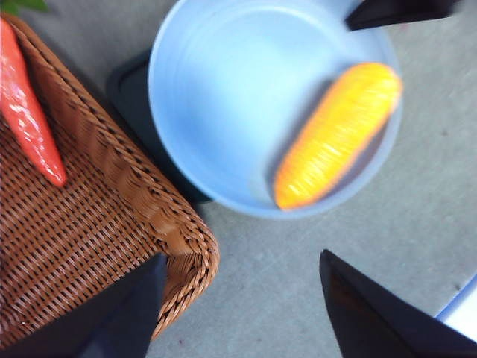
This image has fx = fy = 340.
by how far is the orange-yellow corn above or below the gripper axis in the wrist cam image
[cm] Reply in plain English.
Moving 0.9 cm up aligns it.
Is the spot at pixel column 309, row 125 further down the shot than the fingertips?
No.
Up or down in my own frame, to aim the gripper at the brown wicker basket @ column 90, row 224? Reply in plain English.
For pointing at the brown wicker basket @ column 90, row 224, the required vertical shift in gripper coordinates is down.
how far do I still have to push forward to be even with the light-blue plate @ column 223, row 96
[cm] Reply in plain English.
It's 21.3 cm.
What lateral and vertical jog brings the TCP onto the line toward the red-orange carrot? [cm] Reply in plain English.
About 18.1 cm to the left and 2.4 cm up.
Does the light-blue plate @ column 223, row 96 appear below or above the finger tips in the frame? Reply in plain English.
The light-blue plate @ column 223, row 96 appears above the finger tips in the frame.
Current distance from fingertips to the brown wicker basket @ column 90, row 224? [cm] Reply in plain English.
23.7 cm away.
